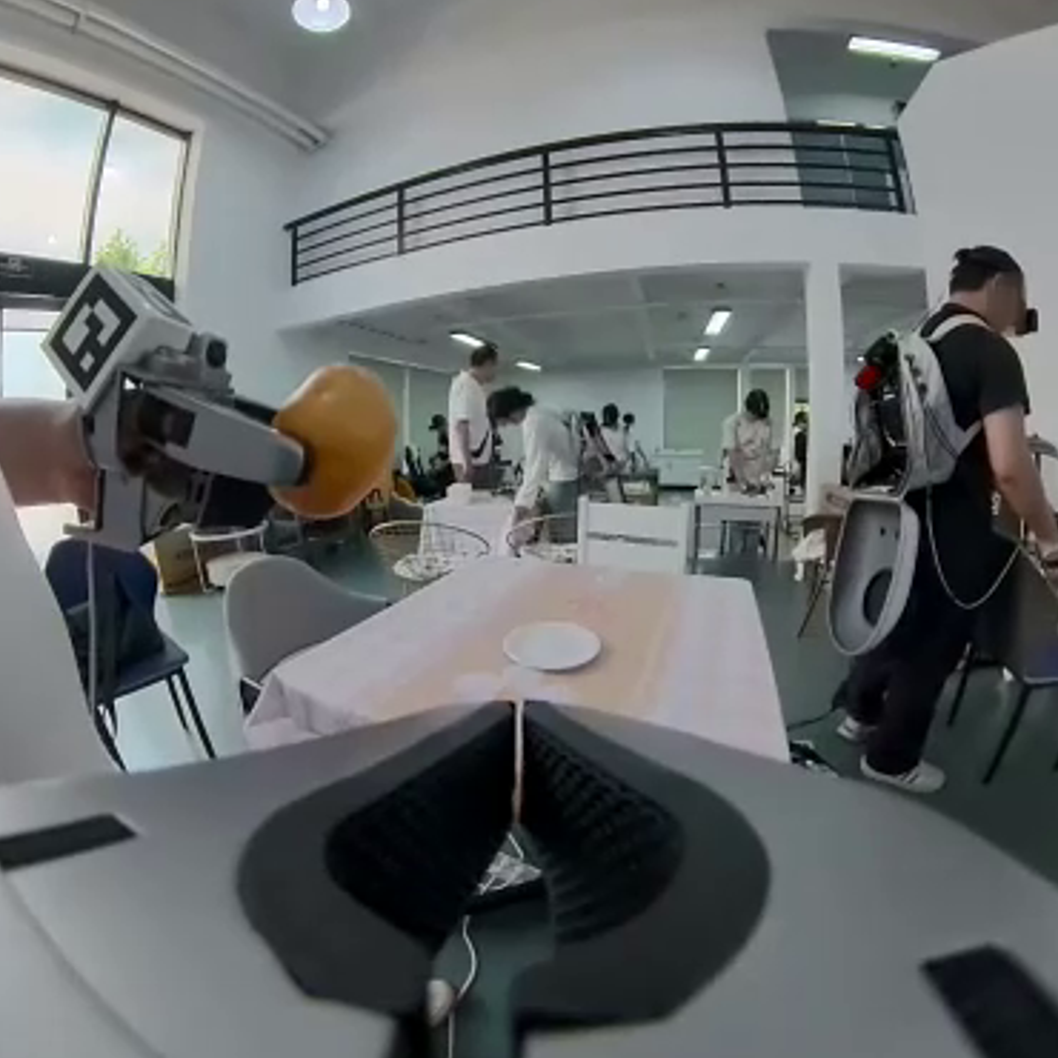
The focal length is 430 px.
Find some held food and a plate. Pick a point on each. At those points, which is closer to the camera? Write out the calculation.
Held food: pixel (338, 436), depth ≈ 20.8 cm
Plate: pixel (550, 644), depth ≈ 67.7 cm
Comparison: 20.8 < 67.7
Closer: held food
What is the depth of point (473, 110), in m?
3.469
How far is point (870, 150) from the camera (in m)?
2.505
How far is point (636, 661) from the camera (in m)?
0.632
